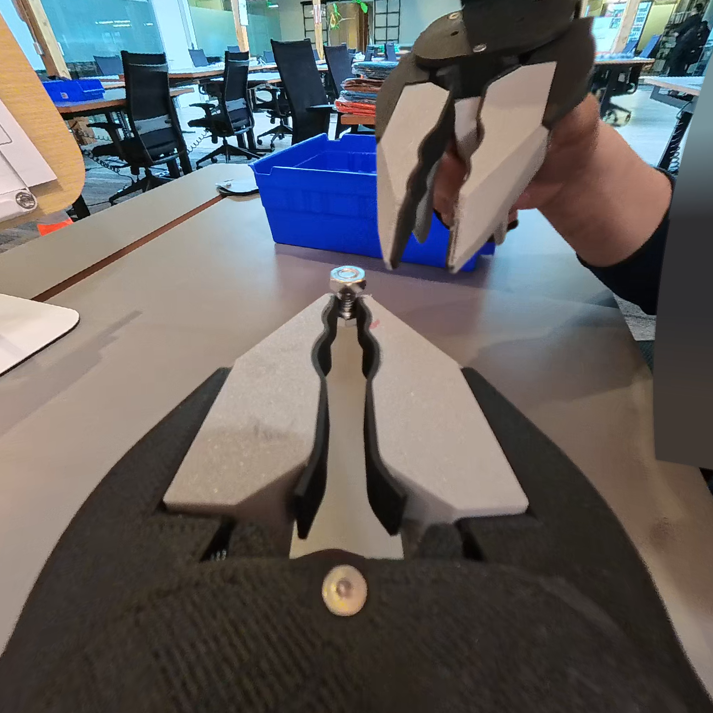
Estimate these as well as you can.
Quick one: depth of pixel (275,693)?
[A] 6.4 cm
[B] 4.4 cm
[B] 4.4 cm
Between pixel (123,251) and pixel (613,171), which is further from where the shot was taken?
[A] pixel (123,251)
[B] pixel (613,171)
[A] pixel (123,251)
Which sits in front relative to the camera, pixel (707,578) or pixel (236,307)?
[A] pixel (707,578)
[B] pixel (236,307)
[A] pixel (707,578)
